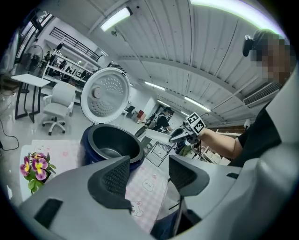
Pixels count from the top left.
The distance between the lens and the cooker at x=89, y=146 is 0.167 m.
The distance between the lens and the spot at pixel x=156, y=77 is 3.317 m.
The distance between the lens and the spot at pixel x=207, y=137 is 0.295 m.
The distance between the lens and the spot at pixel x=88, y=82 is 0.173 m.
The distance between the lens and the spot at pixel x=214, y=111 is 2.771 m.
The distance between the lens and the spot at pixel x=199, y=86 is 2.085 m.
